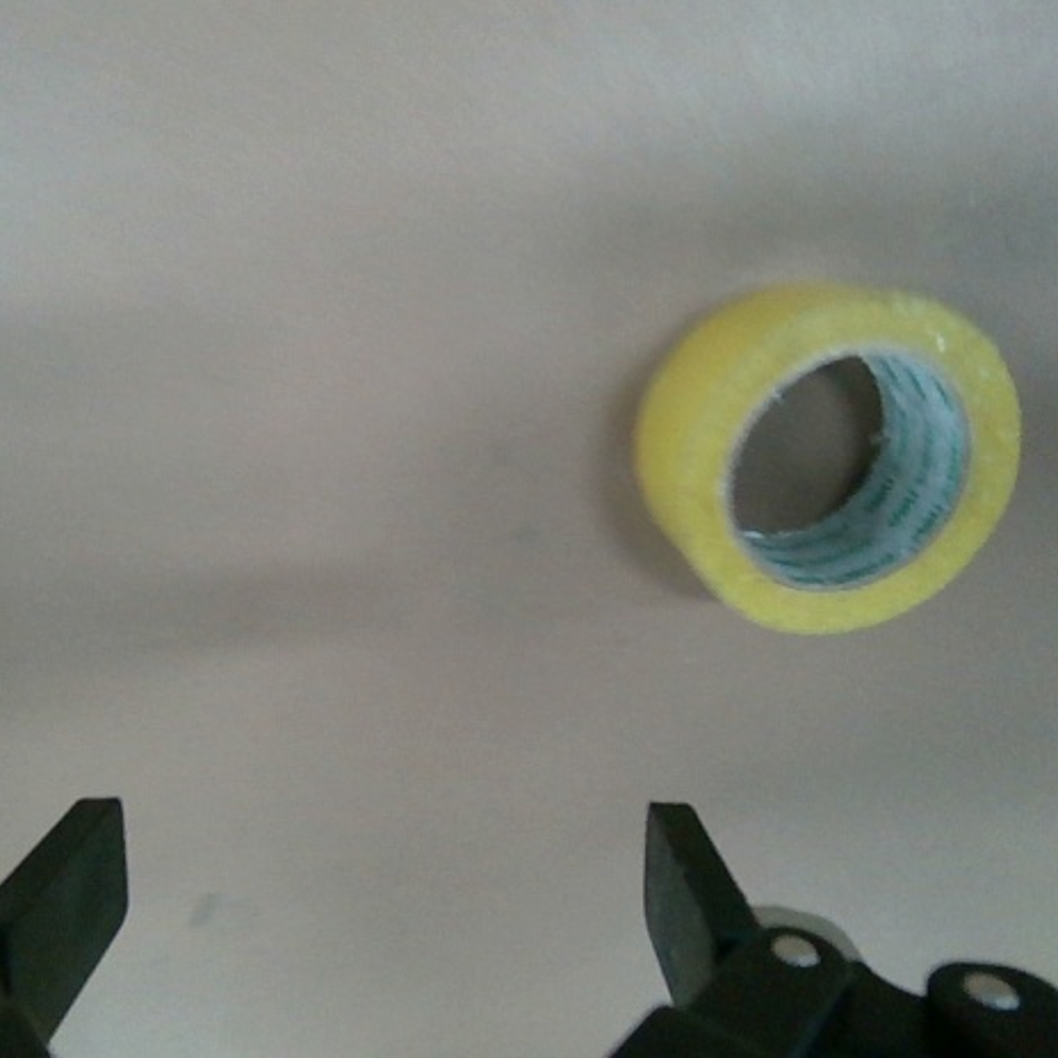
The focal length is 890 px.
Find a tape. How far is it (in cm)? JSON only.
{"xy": [931, 498], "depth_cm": 29.2}
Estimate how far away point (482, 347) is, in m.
0.303
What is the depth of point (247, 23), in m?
0.268
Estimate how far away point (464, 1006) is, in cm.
40.0
